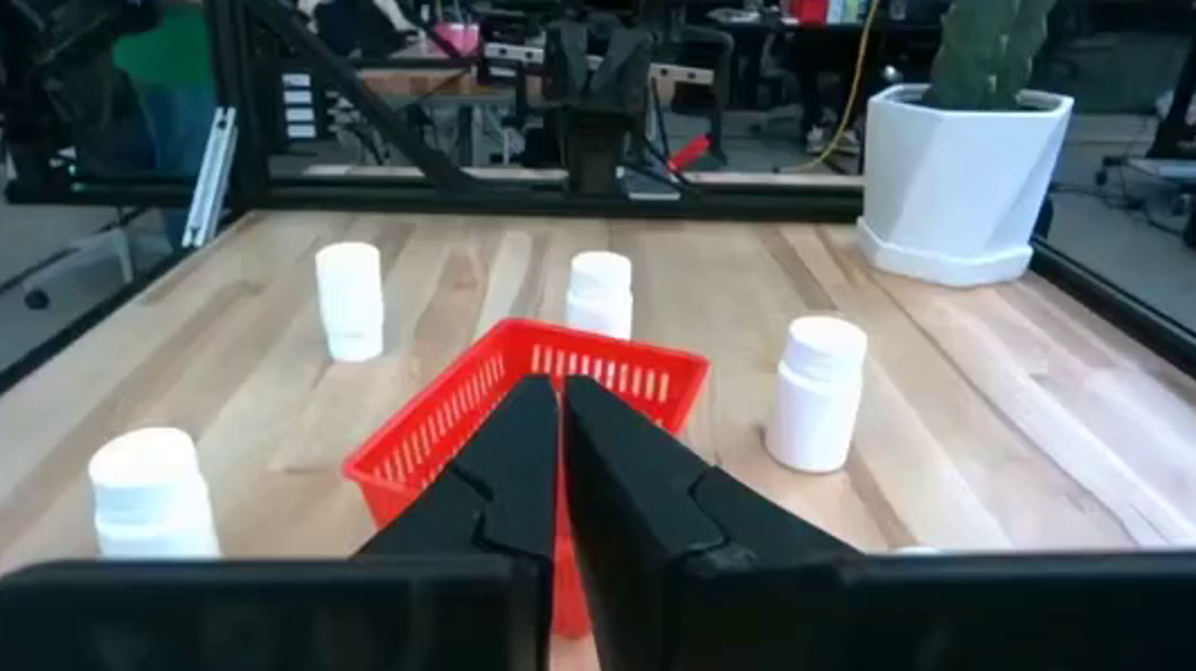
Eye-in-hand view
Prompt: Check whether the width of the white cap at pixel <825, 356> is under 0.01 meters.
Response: nope

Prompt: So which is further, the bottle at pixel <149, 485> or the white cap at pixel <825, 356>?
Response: I think the white cap.

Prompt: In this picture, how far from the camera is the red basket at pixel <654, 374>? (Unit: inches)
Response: The depth is 13.8 inches.

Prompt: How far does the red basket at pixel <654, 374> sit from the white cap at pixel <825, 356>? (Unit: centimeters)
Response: The distance is about 8.1 centimeters.

